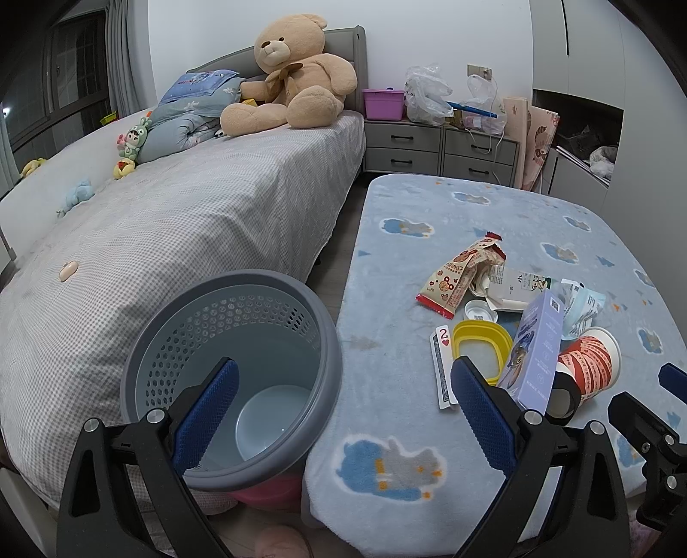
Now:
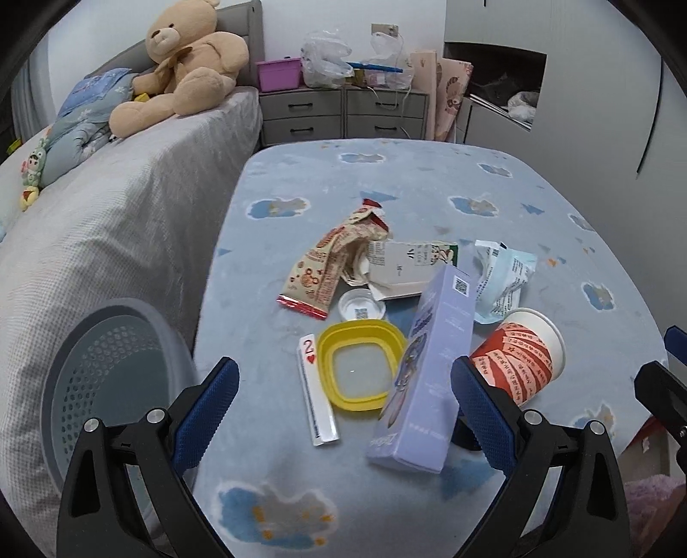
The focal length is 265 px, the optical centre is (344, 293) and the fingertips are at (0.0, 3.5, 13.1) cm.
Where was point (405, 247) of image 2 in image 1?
[517, 272]
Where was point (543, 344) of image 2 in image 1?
[607, 352]
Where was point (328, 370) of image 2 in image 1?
[456, 355]
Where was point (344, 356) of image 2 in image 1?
[465, 348]
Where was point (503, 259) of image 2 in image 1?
[581, 294]
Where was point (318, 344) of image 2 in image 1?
[452, 332]
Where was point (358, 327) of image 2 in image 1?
[479, 326]
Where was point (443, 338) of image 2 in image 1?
[544, 335]
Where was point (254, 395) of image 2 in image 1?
[392, 367]
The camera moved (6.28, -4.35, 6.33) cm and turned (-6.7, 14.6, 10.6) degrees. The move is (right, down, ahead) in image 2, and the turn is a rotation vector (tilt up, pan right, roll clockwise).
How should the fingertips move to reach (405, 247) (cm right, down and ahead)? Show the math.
Match in image 1: (517, 272)
Lens distortion: too large to triangulate
Depth by eye: about 22.3 cm
Right of the camera = (x - centre x) * depth / focal length = (405 - 344) * 22.3 / 265 = 5.1 cm
Down from the camera = (y - centre y) * depth / focal length = (247 - 293) * 22.3 / 265 = -3.9 cm
From the fingertips = (right, down, depth) - fingertips = (5.1, -3.9, 22.3) - (0.0, 3.5, 13.1) = (5.1, -7.4, 9.2) cm
Between the fingers? no
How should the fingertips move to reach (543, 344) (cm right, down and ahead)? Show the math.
Match in image 1: (607, 352)
Lens distortion: too large to triangulate
Depth by eye: about 14.3 cm
Right of the camera: about 13.8 cm
Down from the camera: about 3.6 cm
From the fingertips = (right, down, depth) - fingertips = (13.8, 3.6, 14.3) - (0.0, 3.5, 13.1) = (13.8, 0.1, 1.2) cm
Between the fingers? no
